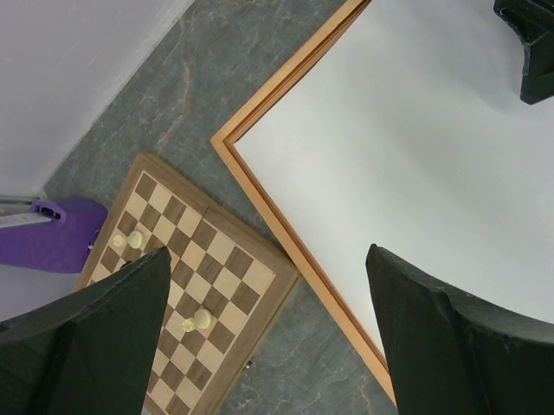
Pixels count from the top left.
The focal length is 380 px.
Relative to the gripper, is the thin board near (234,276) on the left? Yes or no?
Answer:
Yes.
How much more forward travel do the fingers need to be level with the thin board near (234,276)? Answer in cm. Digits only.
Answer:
14.6
